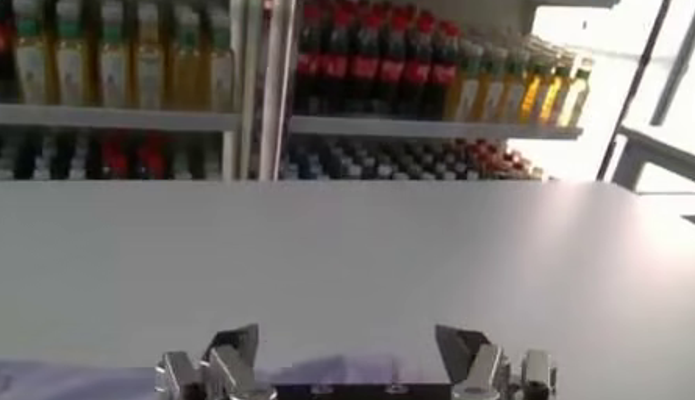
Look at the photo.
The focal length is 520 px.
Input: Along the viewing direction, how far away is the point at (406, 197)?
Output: ~68.4cm.
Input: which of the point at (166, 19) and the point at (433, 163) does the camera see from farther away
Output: The point at (433, 163).
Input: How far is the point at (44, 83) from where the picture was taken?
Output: ~96.2cm.
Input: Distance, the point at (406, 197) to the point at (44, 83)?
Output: ~75.2cm.
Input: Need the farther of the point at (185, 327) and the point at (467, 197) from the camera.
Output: The point at (467, 197).
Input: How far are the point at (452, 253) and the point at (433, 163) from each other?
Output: ~93.7cm.
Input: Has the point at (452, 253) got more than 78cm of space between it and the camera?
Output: No.
